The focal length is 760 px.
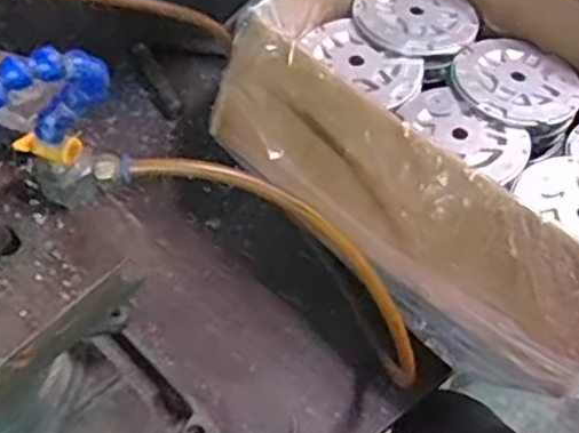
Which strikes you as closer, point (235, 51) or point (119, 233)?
point (235, 51)

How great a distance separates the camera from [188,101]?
0.95m

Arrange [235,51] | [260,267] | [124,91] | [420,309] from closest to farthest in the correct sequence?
1. [420,309]
2. [235,51]
3. [260,267]
4. [124,91]

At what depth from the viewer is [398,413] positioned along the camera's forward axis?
0.74 m

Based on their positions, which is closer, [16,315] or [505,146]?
[16,315]

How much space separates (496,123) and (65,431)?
1.561ft

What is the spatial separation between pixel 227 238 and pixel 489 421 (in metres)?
0.34

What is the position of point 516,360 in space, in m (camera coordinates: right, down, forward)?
(0.189, 0.119, 0.615)

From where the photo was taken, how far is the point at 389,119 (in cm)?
65.8

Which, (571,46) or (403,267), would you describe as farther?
(571,46)

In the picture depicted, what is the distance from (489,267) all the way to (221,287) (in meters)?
0.31

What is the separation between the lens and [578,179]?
0.69 metres

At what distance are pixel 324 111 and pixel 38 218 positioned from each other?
0.974ft

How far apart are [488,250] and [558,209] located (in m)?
0.10

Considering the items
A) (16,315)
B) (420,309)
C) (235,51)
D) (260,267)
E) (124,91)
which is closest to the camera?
(16,315)

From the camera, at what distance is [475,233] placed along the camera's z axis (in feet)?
2.03

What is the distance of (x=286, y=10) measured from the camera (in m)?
0.77

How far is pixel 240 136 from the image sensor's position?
758 millimetres

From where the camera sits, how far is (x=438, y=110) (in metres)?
0.76

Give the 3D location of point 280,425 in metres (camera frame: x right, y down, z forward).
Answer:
(-0.005, 0.197, 0.733)

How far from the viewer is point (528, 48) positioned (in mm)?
799

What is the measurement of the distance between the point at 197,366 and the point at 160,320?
0.206ft

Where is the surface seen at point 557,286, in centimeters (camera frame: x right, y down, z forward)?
(21.3, 5.5, 58.2)
